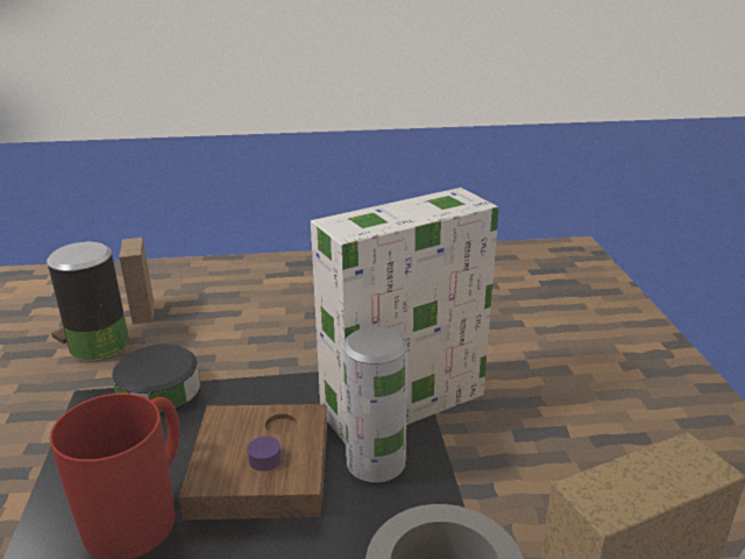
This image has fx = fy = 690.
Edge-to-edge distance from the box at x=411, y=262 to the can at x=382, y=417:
0.7 centimetres
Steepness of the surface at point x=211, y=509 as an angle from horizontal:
90°
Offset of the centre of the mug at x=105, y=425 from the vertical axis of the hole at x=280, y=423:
15.0 centimetres
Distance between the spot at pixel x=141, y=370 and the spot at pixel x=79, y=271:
12.6 centimetres
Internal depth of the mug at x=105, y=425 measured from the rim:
9.9 centimetres
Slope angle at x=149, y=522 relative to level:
88°
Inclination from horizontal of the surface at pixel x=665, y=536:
90°
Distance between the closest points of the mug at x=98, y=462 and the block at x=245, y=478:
0.6 centimetres
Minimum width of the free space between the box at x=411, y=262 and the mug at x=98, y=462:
13.9 centimetres
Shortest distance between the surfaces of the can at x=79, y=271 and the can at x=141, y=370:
5.2 centimetres
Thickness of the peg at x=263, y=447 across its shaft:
2.8 centimetres
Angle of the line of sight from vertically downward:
62°
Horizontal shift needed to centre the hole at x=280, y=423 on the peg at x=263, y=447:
4.9 centimetres
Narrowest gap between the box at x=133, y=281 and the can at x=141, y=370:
10.8 centimetres
